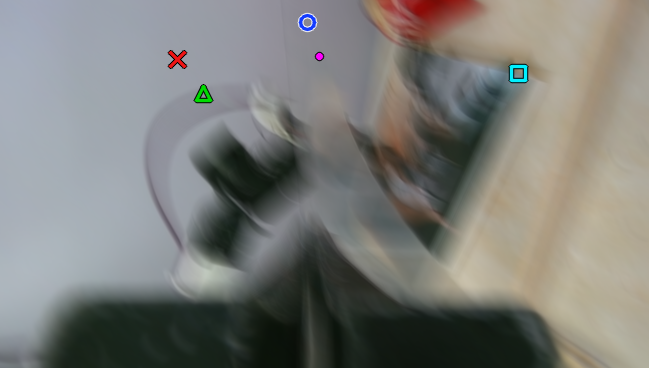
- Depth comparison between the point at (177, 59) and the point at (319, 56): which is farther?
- The point at (319, 56) is more distant.
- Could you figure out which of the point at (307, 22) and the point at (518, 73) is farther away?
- It's the point at (307, 22).
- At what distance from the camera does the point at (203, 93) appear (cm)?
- Roughly 66.1cm from the viewpoint.
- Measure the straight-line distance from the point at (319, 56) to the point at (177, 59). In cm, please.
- Estimated: 29.1cm.
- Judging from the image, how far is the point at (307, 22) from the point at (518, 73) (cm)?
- About 44.7cm apart.
